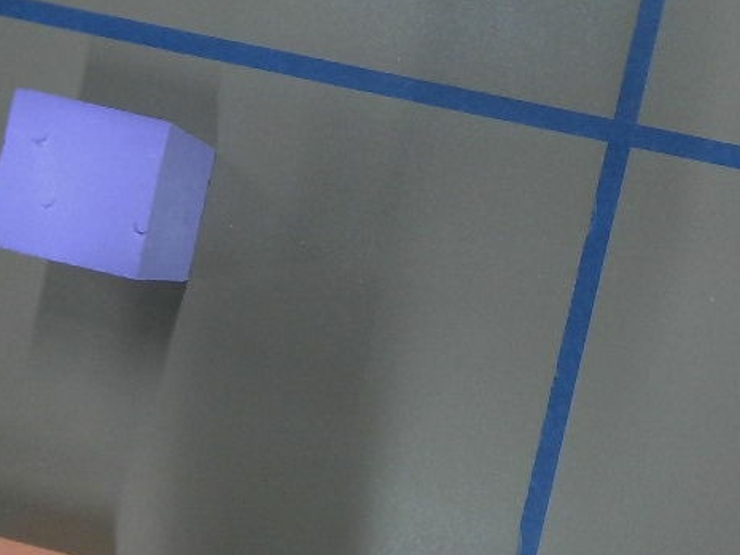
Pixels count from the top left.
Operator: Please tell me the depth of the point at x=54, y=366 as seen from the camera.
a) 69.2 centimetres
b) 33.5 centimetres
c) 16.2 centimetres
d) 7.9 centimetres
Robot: b
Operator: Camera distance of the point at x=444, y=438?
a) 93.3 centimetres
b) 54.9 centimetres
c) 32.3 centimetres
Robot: c
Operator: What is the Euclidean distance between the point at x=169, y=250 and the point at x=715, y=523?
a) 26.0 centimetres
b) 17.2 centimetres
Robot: a
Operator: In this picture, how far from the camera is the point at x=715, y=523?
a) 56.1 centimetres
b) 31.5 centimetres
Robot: b
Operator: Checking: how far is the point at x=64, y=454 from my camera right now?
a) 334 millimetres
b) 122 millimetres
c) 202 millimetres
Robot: a
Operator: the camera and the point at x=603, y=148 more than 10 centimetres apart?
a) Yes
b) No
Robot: a
